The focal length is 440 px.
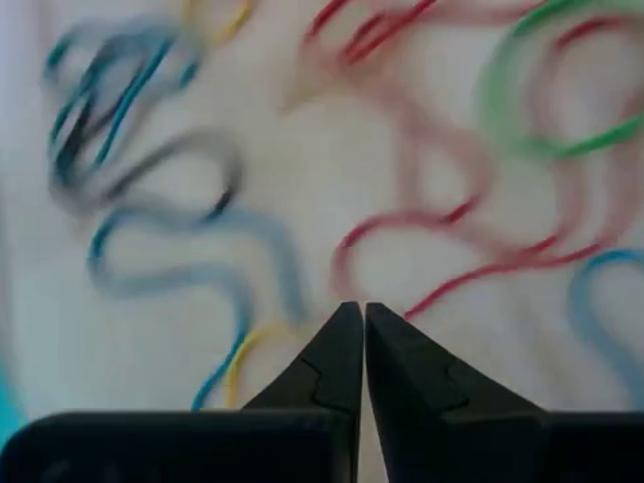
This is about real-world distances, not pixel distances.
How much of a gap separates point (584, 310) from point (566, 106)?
0.065 metres

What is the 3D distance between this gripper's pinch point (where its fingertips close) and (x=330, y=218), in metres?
0.050

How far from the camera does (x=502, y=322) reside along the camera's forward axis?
12.9 centimetres

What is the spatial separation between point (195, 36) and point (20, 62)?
3.67 inches

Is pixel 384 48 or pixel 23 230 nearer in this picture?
pixel 384 48

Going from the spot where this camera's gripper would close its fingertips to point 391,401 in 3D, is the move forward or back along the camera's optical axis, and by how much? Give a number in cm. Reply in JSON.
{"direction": "back", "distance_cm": 3.0}

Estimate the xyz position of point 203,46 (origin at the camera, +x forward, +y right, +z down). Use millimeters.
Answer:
(181, -49, -81)

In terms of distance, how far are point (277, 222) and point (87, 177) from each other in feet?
0.285

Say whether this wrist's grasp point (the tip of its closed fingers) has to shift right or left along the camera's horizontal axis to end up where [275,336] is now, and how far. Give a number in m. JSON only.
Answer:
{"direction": "left", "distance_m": 0.026}

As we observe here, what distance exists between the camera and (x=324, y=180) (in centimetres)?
15.3

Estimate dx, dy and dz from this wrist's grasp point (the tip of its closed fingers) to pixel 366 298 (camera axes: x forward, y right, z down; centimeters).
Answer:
(3.1, 0.4, -0.2)

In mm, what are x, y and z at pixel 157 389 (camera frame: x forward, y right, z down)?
(150, -57, 52)

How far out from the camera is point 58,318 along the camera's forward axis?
16.7 centimetres

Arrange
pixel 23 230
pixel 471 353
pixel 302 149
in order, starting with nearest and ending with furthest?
pixel 471 353, pixel 302 149, pixel 23 230

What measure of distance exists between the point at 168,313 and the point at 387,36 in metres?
0.129

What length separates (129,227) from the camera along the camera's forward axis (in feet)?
0.553

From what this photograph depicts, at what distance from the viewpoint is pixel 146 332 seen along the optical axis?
0.513 feet

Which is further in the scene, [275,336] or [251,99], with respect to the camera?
[251,99]

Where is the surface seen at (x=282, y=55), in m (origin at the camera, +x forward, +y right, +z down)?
(0.170, -0.015, -0.073)

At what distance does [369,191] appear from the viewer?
14.8 cm

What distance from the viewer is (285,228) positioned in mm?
153

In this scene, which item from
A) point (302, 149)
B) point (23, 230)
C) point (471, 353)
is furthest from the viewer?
point (23, 230)

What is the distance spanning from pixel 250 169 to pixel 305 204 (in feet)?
0.086

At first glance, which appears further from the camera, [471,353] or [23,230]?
[23,230]

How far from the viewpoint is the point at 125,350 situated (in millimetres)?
157

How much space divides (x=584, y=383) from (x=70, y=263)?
184 millimetres

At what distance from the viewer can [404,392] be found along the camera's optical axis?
0.071 metres
